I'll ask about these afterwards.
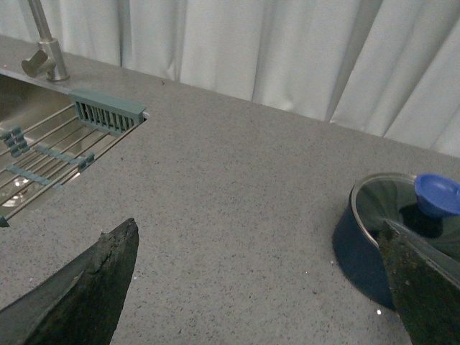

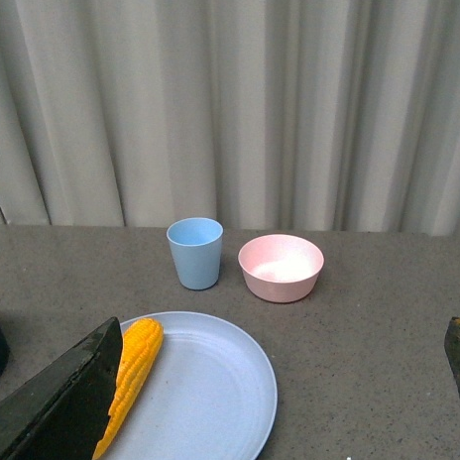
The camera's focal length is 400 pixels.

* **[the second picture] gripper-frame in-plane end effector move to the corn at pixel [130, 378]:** 12 cm to the left and 24 cm down
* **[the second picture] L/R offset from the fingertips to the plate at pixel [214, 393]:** 4 cm to the left
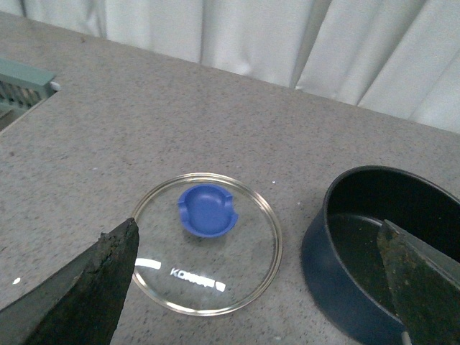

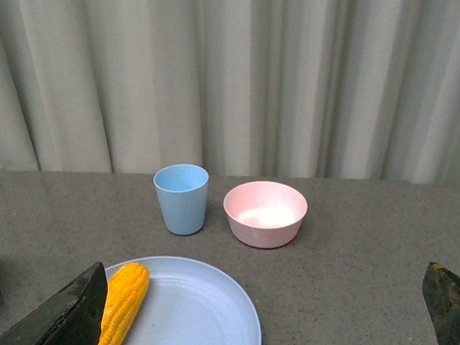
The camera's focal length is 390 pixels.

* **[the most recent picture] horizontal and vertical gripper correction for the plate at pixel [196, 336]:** 4 cm to the left and 27 cm down
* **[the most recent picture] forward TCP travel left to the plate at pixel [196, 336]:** 20 cm
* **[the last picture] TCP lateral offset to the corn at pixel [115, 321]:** 12 cm to the left
